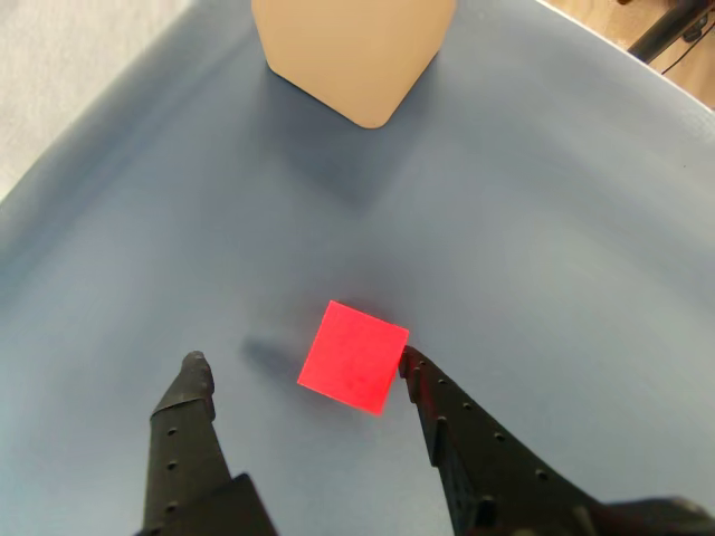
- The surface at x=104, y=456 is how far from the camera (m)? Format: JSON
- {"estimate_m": 0.133}
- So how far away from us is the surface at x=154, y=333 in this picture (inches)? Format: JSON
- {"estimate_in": 5.4}
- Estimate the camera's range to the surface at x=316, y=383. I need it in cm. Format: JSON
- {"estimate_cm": 11.6}
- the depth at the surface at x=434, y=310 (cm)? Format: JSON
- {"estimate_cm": 14.1}
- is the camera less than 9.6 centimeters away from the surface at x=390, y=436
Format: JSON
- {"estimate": false}
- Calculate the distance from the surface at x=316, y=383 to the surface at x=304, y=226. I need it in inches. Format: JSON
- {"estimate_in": 3.0}
